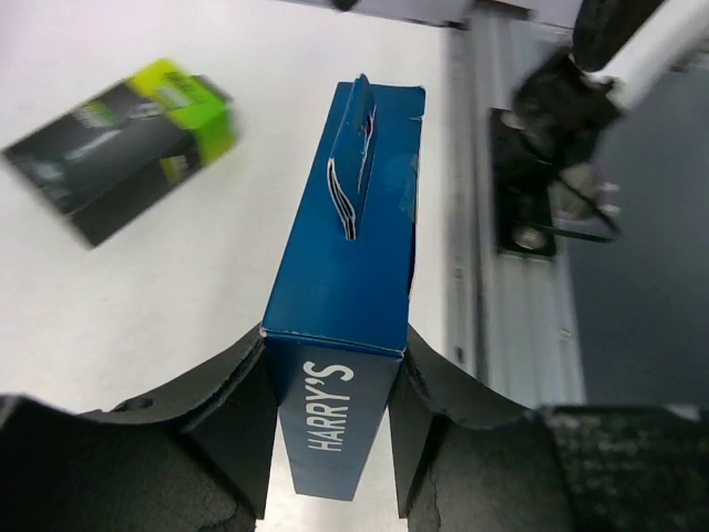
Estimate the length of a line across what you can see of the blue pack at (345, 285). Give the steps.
Physical size: about 3.3 cm
Endpoints: (280, 266), (407, 304)
Size in pixels = sqrt((407 - 280)^2 + (304 - 266)^2) = 133 px
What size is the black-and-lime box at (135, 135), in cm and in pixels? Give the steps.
Physical size: about 18.4 cm
Endpoints: (49, 199), (210, 82)
Size in pixels = sqrt((210 - 49)^2 + (199 - 82)^2) = 199 px
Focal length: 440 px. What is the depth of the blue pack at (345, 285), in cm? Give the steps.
Distance from the camera = focal length * physical size / size in pixels = 440 * 3.3 / 133 = 10.9 cm
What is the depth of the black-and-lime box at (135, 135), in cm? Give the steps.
Distance from the camera = focal length * physical size / size in pixels = 440 * 18.4 / 199 = 40.7 cm
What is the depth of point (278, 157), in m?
0.468
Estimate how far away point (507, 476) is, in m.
0.043
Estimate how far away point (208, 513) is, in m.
0.071
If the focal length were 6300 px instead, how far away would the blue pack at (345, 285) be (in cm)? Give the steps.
Distance from the camera = focal length * physical size / size in pixels = 6300 * 3.3 / 133 = 156.3 cm
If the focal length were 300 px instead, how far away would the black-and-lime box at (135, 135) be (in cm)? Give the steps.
Distance from the camera = focal length * physical size / size in pixels = 300 * 18.4 / 199 = 27.7 cm
